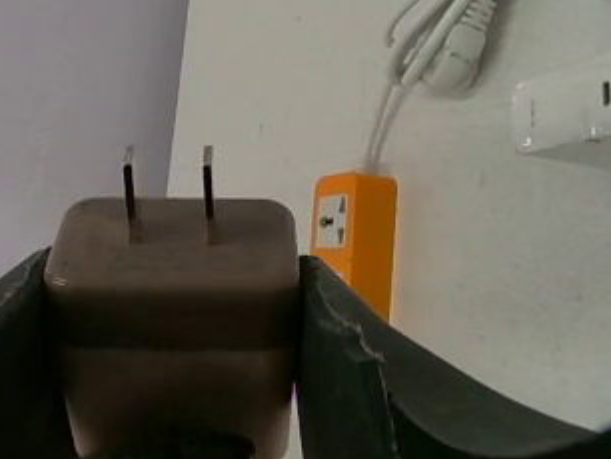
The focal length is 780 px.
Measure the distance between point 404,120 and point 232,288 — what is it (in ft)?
1.307

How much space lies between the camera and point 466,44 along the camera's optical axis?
0.426 metres

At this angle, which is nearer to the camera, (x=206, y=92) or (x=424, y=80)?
(x=424, y=80)

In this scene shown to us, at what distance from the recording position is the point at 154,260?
12.5cm

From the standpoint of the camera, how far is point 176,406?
0.441ft

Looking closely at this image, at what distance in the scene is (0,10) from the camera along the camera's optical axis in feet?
2.662

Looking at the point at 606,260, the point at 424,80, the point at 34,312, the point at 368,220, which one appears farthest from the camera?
the point at 368,220

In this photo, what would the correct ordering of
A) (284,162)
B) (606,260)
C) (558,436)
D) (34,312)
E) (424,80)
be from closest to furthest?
1. (558,436)
2. (34,312)
3. (606,260)
4. (424,80)
5. (284,162)

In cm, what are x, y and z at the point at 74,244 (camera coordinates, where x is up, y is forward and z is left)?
(-0.3, 12.8, 3.8)

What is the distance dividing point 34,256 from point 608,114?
20.3cm

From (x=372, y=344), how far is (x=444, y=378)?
0.040 feet

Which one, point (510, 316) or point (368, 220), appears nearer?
point (510, 316)

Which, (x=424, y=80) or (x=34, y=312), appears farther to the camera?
(x=424, y=80)

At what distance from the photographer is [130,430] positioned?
138 mm

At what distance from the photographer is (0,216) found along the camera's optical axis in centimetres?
81.8

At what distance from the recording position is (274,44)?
0.680 metres

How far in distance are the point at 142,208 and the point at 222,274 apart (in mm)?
23

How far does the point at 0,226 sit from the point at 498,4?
588 millimetres

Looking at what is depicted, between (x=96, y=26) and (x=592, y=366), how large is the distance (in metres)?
0.684

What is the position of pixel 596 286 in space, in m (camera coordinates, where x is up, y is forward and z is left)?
(-0.025, 0.371, -0.130)

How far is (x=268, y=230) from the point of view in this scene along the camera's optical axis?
0.437 ft

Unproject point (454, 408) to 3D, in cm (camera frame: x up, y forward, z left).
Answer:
(-1.8, 8.2, -1.5)

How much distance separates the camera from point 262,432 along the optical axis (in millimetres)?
138
